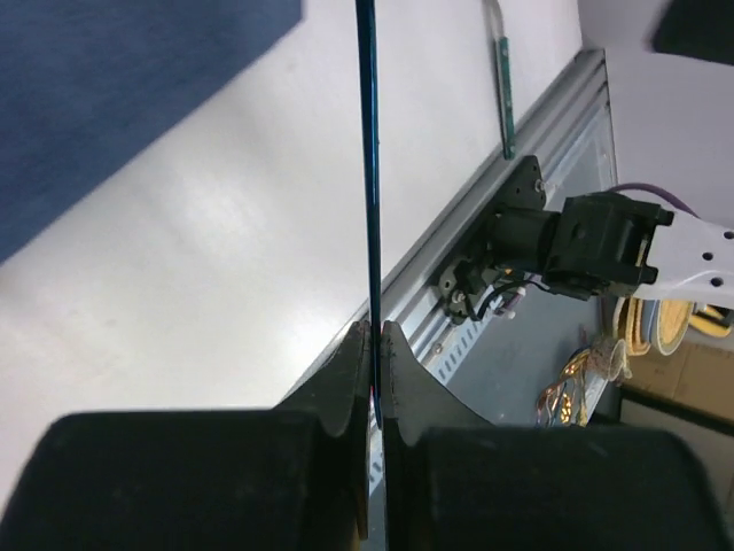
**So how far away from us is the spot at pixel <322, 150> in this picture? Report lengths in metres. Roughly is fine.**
0.30 m

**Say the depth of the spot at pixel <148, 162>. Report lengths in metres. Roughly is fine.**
0.22 m

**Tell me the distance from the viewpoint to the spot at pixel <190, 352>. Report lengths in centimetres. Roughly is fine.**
26 cm

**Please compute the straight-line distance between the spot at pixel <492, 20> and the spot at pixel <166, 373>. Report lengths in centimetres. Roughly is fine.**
39 cm

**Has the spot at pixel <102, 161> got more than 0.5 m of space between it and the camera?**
No

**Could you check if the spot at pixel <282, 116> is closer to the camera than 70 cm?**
Yes

